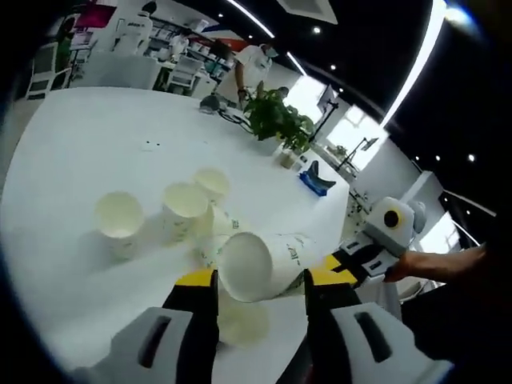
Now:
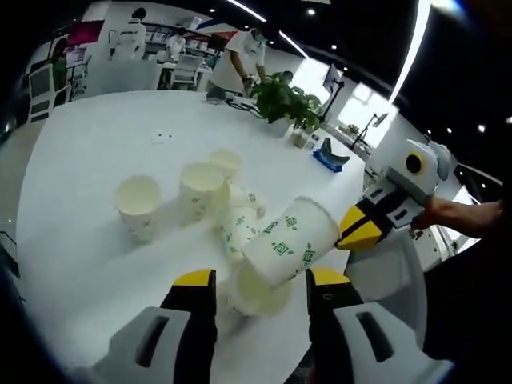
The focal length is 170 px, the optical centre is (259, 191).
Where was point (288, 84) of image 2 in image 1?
[283, 100]
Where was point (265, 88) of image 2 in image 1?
[259, 104]
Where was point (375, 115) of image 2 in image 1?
[365, 139]
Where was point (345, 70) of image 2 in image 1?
[340, 91]
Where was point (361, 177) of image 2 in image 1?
[345, 200]
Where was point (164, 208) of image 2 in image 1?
[145, 225]
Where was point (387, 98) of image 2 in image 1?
[379, 123]
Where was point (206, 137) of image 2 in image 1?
[194, 149]
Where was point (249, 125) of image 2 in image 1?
[238, 139]
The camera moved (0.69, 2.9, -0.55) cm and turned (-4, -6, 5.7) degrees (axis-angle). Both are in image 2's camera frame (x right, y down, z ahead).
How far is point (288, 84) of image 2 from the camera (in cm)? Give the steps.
In image 1: (283, 100)
Lens distortion: too large to triangulate
Depth ≈ 70.6 cm
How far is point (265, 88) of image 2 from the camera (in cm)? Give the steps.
In image 1: (259, 104)
Lens distortion: too large to triangulate
Depth ≈ 70.8 cm
